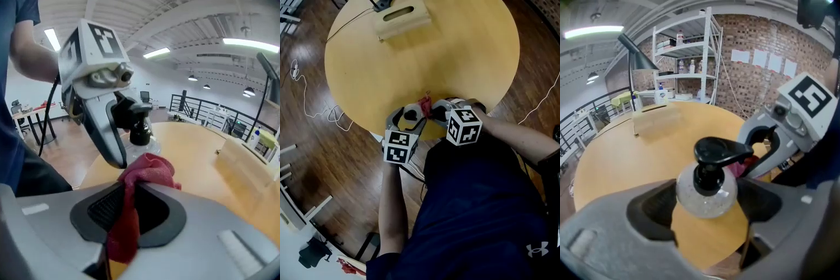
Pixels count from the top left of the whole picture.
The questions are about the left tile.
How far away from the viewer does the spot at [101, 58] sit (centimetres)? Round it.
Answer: 7 cm.
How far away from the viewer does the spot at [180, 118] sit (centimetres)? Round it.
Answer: 323 cm.
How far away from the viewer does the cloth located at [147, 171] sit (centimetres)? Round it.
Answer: 10 cm.
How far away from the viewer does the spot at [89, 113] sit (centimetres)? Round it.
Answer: 8 cm.
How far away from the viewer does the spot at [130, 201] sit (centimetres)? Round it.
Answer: 9 cm.
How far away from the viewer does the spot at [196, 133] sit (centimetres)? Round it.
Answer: 52 cm.
